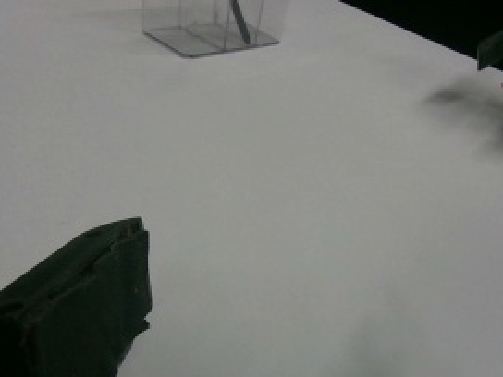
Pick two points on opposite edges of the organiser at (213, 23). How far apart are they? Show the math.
True span ~ 13.3 cm
Edge pixels: (143, 28), (282, 28)
Apparent span = 282 - 143 = 139 px
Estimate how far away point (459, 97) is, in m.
0.432
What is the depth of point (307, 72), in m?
0.372
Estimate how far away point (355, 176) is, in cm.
25.9
